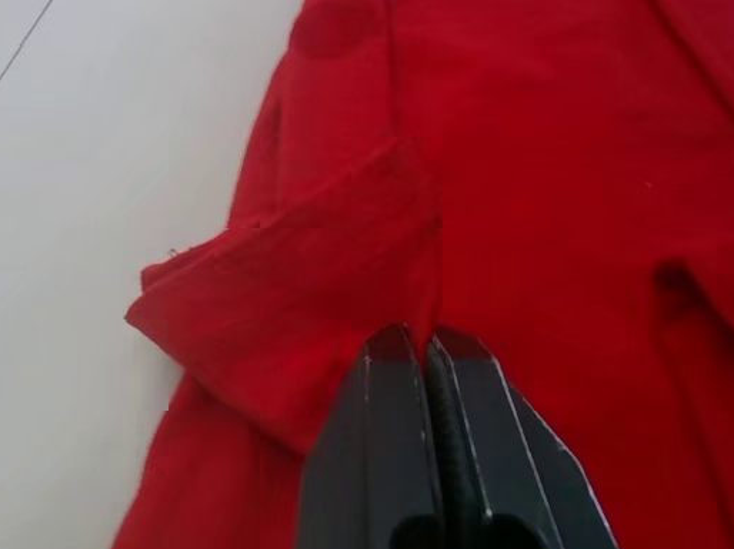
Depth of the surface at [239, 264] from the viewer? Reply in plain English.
10.4 centimeters or so.

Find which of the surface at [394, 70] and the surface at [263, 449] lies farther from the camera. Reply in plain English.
The surface at [394, 70] is more distant.

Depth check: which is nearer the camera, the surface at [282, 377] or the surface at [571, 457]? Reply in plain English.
That's the surface at [571, 457].

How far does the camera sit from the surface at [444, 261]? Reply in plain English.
Somewhere near 11.0 centimeters.

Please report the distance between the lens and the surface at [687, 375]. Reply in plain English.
Around 9.5 centimeters.

